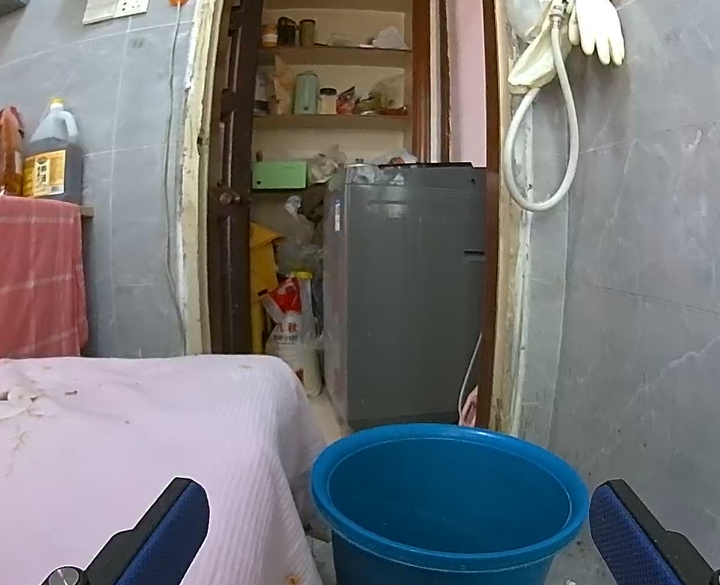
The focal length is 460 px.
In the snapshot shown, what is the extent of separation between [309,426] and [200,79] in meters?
0.78

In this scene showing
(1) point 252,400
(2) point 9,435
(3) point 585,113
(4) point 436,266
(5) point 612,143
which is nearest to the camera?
(2) point 9,435

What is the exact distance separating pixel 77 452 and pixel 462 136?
6.112ft

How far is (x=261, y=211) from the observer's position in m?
1.96

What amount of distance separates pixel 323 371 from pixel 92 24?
5.062 feet

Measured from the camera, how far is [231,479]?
0.837ft

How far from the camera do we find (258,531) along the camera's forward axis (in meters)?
0.24

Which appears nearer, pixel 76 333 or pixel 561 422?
pixel 76 333

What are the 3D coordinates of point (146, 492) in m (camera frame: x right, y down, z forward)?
(-0.127, 0.111, 0.226)

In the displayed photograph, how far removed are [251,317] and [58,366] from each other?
4.302ft

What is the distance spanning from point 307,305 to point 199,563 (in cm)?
170.7

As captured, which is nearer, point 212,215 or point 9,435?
point 9,435

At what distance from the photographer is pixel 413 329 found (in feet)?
4.49

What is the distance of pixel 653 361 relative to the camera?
0.67 metres

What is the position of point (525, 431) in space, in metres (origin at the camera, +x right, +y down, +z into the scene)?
(0.403, 0.334, 1.030)

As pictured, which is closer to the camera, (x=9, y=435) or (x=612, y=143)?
(x=9, y=435)

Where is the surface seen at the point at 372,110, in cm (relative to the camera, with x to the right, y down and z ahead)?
(5.1, -92.3, 218.9)

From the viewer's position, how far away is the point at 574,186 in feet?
3.08

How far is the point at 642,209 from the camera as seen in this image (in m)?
0.70

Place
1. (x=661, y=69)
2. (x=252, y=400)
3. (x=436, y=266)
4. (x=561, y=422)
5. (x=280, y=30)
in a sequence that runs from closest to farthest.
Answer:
1. (x=252, y=400)
2. (x=661, y=69)
3. (x=561, y=422)
4. (x=436, y=266)
5. (x=280, y=30)

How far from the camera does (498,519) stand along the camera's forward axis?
48.3cm

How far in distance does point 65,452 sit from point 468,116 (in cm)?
182.3

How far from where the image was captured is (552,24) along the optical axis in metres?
0.78
